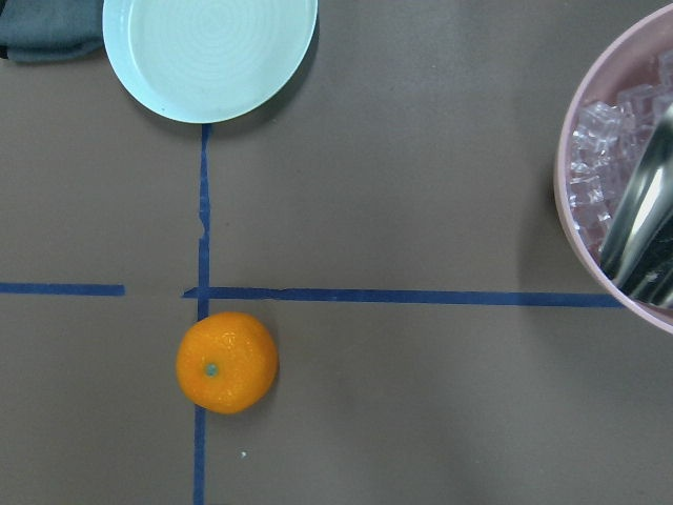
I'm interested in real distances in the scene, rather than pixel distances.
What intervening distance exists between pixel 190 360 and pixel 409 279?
17.6 cm

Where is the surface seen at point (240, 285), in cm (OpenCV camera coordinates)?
(-8.1, 2.9, 40.5)

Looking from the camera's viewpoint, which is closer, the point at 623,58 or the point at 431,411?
the point at 623,58

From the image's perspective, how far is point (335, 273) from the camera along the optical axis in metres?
0.393

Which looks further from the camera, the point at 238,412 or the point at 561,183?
the point at 238,412

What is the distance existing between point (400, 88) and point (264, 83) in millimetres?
111

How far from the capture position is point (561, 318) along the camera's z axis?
365mm

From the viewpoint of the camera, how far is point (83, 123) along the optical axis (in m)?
0.433

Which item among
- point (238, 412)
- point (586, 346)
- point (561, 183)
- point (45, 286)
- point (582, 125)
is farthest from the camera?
point (45, 286)

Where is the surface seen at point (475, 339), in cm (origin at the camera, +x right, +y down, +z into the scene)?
(10.6, 6.8, 37.4)

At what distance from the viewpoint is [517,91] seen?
0.375 meters

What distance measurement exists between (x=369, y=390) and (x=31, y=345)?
0.305m

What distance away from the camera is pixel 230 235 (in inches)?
16.06

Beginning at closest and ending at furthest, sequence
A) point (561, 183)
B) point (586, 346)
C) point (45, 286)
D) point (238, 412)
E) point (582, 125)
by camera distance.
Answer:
point (561, 183)
point (582, 125)
point (586, 346)
point (238, 412)
point (45, 286)

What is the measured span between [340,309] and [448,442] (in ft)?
0.432

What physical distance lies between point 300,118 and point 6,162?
0.277m

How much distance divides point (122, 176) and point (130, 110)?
0.058m

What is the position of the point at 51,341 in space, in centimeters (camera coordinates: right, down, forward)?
(-25.5, 8.0, 43.1)

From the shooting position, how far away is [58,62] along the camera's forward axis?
17.30 inches

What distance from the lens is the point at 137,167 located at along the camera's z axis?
1.389 feet

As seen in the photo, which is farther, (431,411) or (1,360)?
(1,360)

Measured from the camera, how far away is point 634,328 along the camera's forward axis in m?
0.356

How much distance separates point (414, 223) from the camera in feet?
1.260
